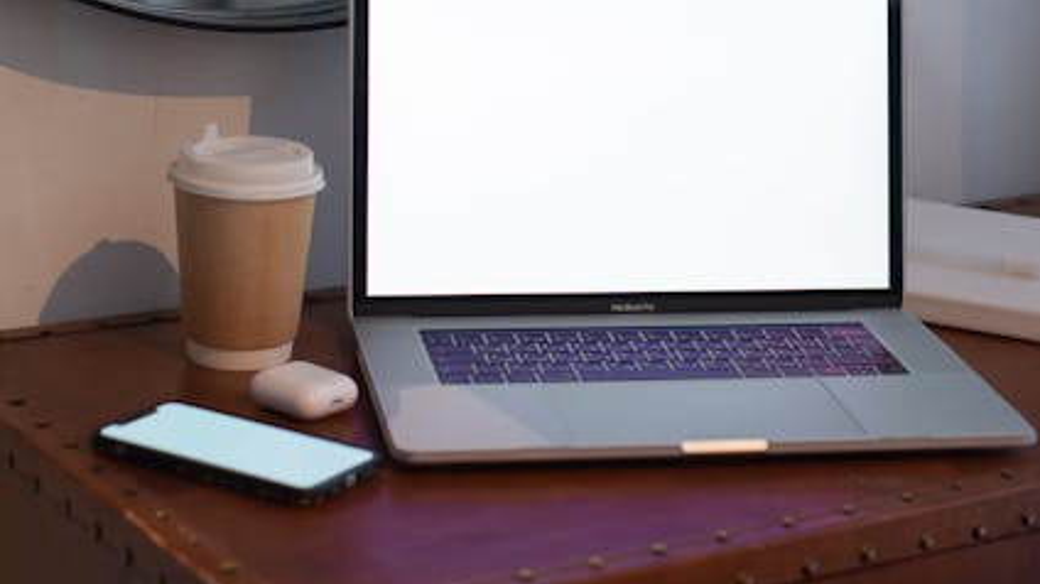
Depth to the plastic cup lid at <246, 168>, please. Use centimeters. 202.3 centimeters
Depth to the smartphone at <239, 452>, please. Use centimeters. 190.1 centimeters
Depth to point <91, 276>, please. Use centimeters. 216.1 centimeters
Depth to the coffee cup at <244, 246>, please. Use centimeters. 202.2 centimeters
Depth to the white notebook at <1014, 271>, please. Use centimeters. 224.3 centimeters
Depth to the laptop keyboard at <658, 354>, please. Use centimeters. 206.5 centimeters
